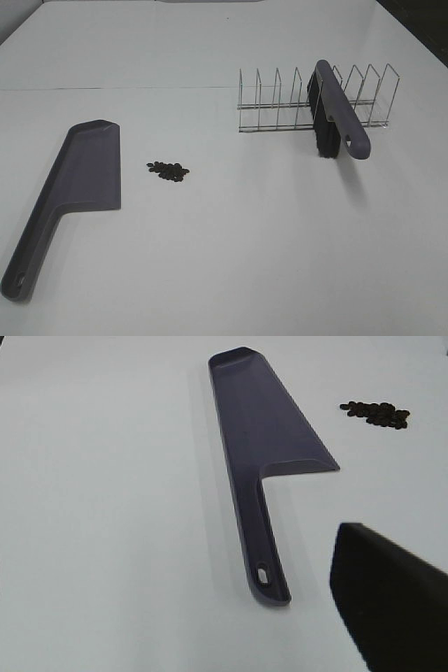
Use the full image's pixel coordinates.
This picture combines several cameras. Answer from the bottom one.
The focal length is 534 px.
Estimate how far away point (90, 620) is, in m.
0.369
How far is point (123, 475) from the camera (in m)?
0.463
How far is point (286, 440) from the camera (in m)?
0.481
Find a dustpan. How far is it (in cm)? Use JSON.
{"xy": [262, 442], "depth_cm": 48.1}
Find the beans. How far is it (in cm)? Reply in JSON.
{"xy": [377, 413], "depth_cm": 50.6}
